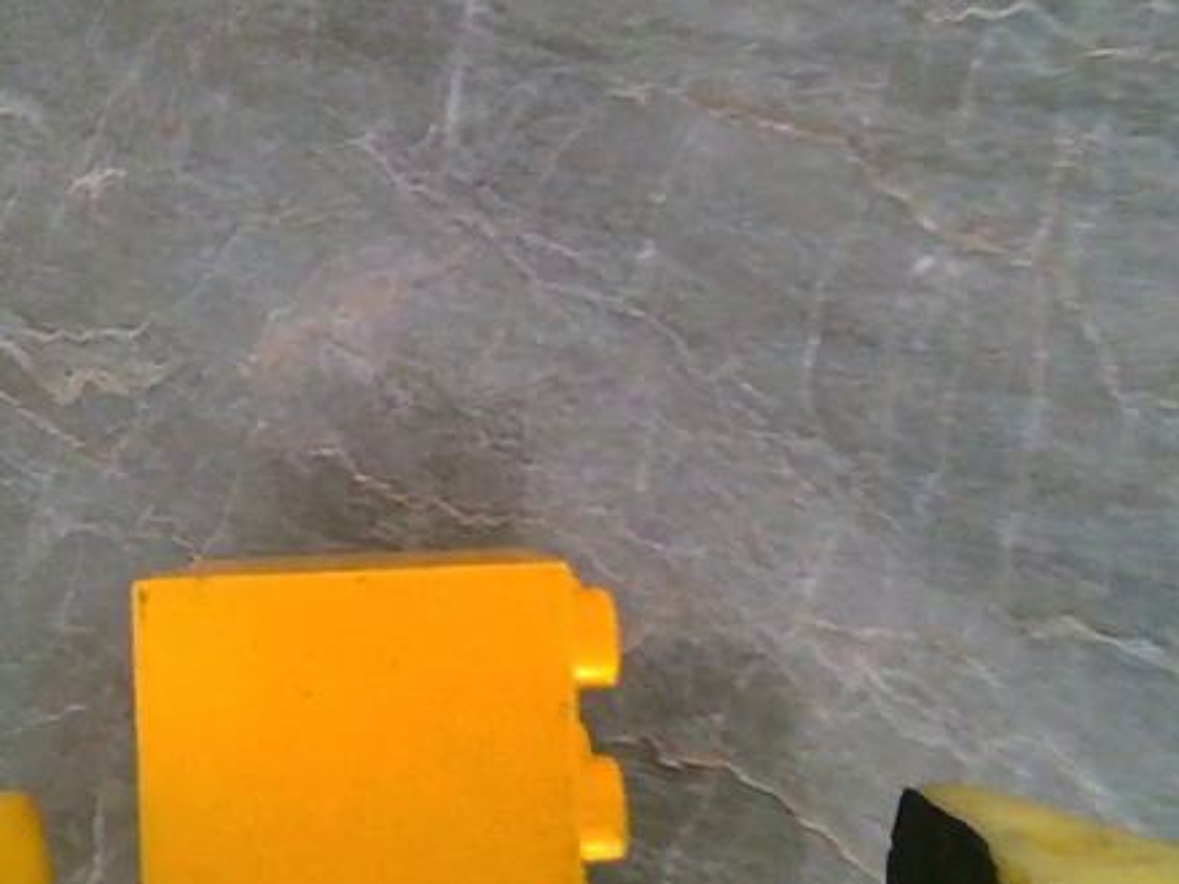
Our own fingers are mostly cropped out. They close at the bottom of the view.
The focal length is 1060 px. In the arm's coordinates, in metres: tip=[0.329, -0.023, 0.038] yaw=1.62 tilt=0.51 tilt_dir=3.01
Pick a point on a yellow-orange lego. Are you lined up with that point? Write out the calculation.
Yellow-orange lego: at (371, 761)
Where the gripper would land: (451, 845)
Error right in the image: about -0.007 m
Error up in the image: about 0.007 m
Image right, in the arm's axes = (cos(yaw), sin(yaw)) = (cos(1.62), sin(1.62)) = (-0.049, 0.999)
Image up, in the arm's axes = (-sin(yaw), cos(yaw)) = (-0.999, -0.049)
Move = error right * image right + error up * image up = -0.007 * (-0.049, 0.999) + 0.007 * (-0.999, -0.049) = (-0.007, -0.007) m
Goal = tip + move = (0.329, -0.023) + (-0.007, -0.007) = (0.322, -0.030) m
Distance to move = sqrt((-0.007)^2 + (-0.007)^2) = 0.010 m
Lined up (within 0.02 m)? 0.010 < 0.02, so yes
